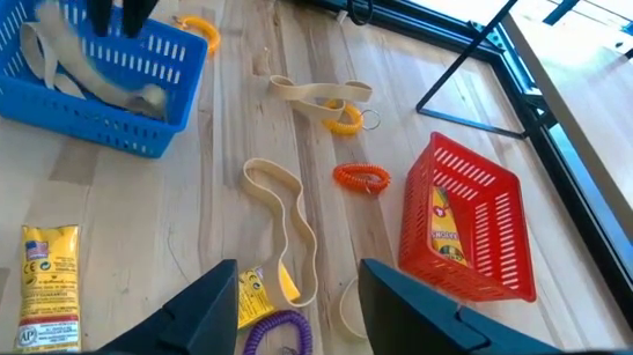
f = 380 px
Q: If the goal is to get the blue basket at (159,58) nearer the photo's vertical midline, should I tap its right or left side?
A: Left
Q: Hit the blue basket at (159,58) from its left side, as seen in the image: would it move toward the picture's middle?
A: Yes
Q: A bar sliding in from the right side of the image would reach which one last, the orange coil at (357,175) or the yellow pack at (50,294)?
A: The yellow pack
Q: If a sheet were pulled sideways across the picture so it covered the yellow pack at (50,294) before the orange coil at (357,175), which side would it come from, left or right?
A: Left
